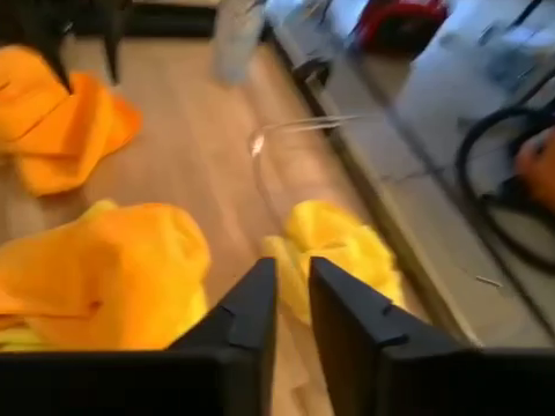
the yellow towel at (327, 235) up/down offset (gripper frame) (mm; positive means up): -111
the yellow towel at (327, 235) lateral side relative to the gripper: right
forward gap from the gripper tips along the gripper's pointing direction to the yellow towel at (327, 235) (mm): 272
